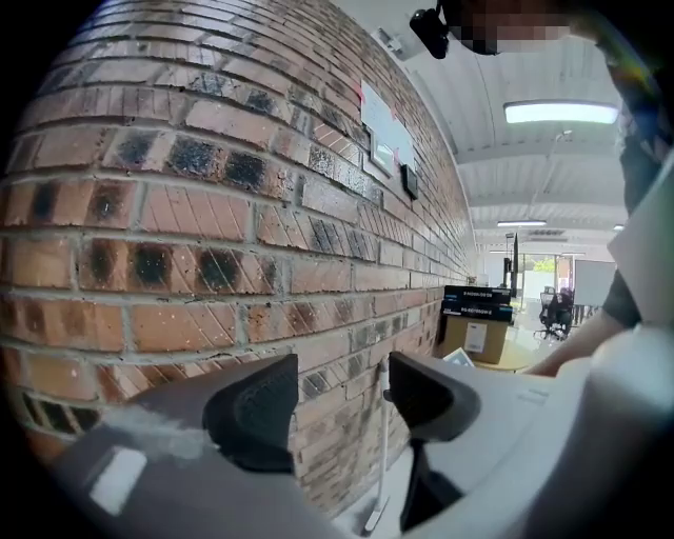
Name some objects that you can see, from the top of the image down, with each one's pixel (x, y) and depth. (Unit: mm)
black wall-mounted device: [409, 179]; 411 mm
black box: [457, 293]; 758 mm
white paper sheet: [476, 333]; 644 mm

